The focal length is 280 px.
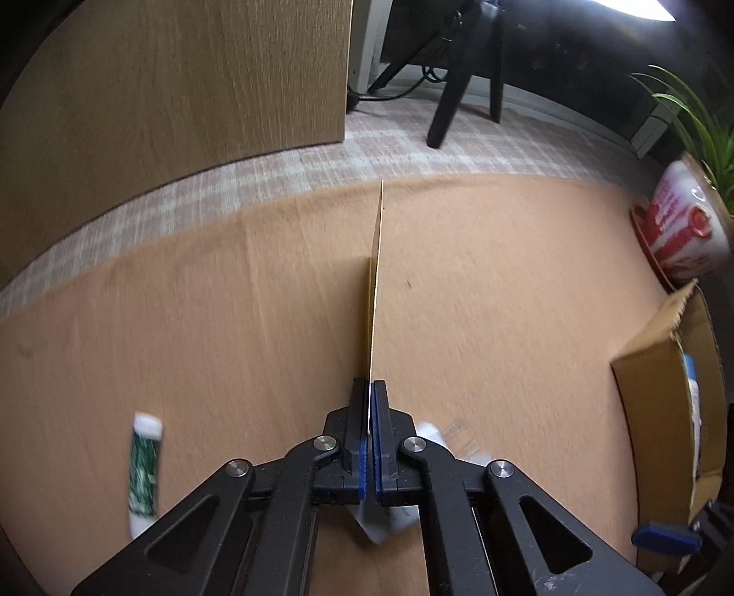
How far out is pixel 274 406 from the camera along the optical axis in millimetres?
120

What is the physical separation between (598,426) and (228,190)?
306mm

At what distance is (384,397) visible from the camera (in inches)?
4.11

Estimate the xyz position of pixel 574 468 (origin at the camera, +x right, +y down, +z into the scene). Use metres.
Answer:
(0.130, 0.099, 0.124)

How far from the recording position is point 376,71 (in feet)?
0.741

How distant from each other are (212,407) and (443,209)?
0.182 meters

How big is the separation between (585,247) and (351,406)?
0.244 m

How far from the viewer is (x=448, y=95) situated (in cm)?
18.0

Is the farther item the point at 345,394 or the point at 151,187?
the point at 151,187

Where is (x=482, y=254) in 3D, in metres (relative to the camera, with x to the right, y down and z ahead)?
(0.073, -0.038, 0.170)

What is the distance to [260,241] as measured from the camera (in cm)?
15.0

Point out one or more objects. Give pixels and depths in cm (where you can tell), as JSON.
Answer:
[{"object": "tan felt mat", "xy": [229, 321], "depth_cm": 13.1}, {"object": "green-and-white tube", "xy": [144, 467]}]

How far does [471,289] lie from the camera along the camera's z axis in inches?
6.23

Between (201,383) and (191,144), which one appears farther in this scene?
(191,144)

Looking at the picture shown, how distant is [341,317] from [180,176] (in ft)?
0.559

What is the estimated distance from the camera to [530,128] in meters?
0.283

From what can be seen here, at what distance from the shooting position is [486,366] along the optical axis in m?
0.142
